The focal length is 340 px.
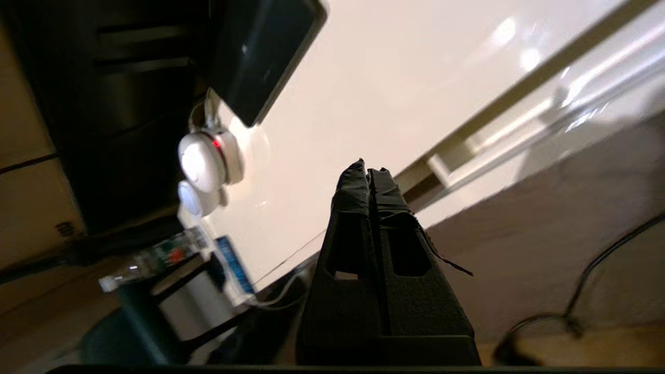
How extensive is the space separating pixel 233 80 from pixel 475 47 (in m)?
0.316

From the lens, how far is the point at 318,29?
32.3 centimetres

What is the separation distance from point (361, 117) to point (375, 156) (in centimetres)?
3.9

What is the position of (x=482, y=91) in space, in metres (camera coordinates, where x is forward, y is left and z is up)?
(0.237, -0.104, 0.069)

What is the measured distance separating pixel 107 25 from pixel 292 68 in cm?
26.3

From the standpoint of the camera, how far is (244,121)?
47.5cm

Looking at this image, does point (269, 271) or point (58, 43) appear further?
point (269, 271)

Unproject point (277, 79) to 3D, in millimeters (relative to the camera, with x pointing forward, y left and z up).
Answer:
(380, 63, 123)

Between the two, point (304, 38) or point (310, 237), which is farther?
point (310, 237)

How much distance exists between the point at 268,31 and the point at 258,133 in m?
0.155

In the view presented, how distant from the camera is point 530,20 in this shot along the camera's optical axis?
201 millimetres

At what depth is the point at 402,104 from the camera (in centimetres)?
28.8

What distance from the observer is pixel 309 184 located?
17.12 inches

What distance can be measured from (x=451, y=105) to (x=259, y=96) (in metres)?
0.249

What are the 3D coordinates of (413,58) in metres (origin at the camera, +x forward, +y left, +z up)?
(0.266, -0.062, 0.102)

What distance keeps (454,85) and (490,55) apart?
0.105ft

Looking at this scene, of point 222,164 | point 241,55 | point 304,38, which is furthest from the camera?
point 222,164

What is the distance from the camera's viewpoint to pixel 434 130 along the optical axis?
27.5cm

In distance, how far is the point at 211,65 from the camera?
0.474 meters

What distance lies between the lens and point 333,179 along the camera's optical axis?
0.396m

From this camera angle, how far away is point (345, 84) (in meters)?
0.328

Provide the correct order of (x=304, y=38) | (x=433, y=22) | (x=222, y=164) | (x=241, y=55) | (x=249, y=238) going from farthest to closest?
(x=249, y=238), (x=222, y=164), (x=241, y=55), (x=304, y=38), (x=433, y=22)
